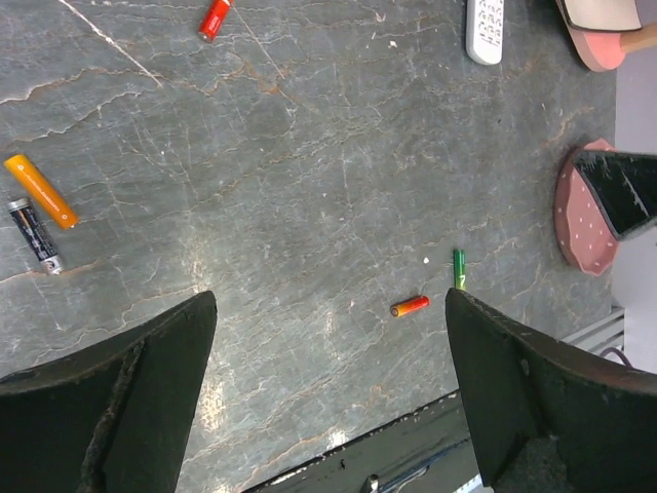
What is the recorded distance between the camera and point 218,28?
0.852ft

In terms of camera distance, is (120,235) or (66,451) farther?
(120,235)

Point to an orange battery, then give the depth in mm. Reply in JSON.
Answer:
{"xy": [39, 191], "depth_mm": 209}

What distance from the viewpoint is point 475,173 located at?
1.440 feet

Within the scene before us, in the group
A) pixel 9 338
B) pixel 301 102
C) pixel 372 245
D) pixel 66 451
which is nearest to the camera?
pixel 66 451

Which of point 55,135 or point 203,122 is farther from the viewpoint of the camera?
point 203,122

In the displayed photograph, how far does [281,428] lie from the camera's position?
315mm

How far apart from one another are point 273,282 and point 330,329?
0.222 feet

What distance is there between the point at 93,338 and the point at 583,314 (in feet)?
2.15

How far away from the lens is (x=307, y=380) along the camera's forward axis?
1.071ft

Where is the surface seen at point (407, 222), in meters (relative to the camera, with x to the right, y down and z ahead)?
(0.068, -0.024, 0.382)

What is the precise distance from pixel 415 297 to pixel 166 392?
0.31 meters

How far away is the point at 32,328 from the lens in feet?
0.72

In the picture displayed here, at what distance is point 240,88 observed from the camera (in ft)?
0.92

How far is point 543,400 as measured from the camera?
7.9cm

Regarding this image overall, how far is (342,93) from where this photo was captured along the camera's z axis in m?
0.33

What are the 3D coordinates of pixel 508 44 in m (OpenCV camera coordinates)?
(0.201, -0.235, 0.462)

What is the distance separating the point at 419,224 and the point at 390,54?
0.514ft
